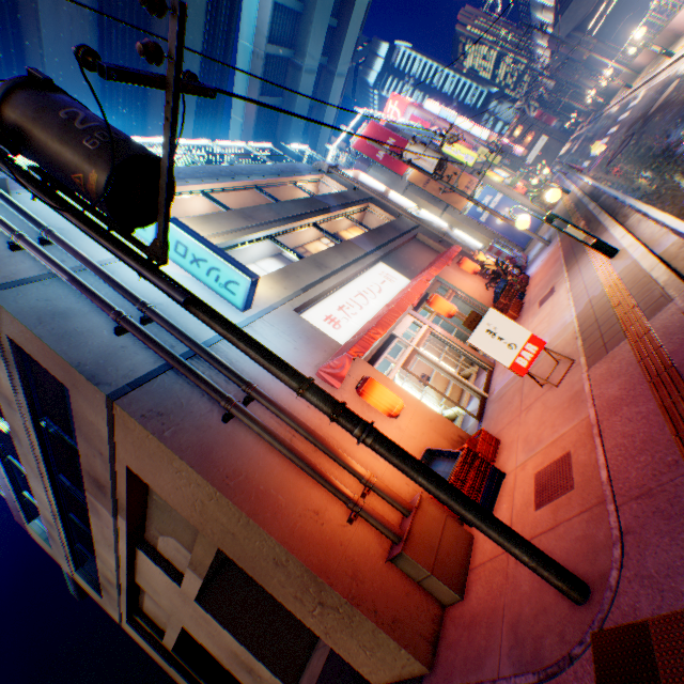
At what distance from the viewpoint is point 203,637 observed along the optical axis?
10188mm

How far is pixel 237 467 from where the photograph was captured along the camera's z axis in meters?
5.18

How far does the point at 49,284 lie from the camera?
6293mm

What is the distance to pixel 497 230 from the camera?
22031 millimetres

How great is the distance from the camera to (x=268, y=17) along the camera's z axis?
25281 millimetres

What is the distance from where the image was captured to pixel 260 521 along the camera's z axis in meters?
4.77

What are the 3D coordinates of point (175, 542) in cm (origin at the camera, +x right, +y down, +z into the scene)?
(-408, 492, 840)

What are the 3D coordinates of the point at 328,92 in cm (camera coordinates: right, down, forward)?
(-133, -2490, 3412)

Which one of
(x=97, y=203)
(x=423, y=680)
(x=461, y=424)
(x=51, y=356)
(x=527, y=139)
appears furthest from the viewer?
(x=527, y=139)

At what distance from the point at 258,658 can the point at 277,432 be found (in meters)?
7.19

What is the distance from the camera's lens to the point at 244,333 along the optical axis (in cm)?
371

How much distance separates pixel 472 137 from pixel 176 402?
75.0m

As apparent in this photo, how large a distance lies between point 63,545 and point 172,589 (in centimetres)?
698

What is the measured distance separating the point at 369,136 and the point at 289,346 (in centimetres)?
2216

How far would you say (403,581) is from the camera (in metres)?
4.91

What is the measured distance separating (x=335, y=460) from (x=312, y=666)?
21.4 ft

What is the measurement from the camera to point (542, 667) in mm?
2969

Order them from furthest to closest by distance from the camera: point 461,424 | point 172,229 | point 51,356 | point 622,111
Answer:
point 622,111
point 461,424
point 172,229
point 51,356

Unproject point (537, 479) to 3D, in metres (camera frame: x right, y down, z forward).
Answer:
(2.74, 1.93, 4.81)

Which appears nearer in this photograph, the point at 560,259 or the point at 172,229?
the point at 172,229

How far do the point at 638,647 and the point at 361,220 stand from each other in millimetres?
18228

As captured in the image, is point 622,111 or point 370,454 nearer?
point 370,454

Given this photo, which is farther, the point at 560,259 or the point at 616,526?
the point at 560,259
